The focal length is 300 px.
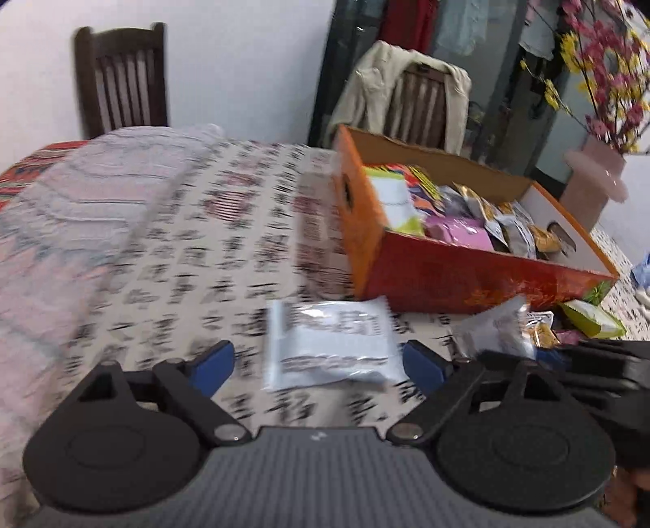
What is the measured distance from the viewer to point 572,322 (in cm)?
22.3

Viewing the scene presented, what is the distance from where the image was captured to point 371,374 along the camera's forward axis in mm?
172

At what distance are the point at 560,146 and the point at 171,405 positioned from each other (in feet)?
9.057

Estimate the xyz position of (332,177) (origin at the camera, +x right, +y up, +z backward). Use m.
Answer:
(0.015, 0.115, -0.368)

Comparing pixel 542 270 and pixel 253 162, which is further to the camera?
pixel 253 162

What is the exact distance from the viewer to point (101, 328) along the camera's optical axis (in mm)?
161

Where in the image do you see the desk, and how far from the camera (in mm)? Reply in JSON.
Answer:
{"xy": [183, 252], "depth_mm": 228}

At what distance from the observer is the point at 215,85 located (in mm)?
1334

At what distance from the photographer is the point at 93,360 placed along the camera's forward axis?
14.4 cm

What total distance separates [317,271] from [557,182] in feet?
8.399

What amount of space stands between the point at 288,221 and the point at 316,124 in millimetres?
1472

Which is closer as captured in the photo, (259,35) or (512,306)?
(512,306)

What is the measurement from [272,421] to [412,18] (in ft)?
4.451

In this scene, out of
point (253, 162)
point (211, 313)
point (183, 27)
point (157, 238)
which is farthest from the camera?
point (183, 27)

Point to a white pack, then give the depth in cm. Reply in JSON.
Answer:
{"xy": [329, 341], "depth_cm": 17.5}

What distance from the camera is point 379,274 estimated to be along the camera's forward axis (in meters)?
0.196

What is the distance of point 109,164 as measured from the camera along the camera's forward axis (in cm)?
29.1

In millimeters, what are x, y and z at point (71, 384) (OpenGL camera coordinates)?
(-149, -69, -127)

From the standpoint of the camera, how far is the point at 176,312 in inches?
7.32
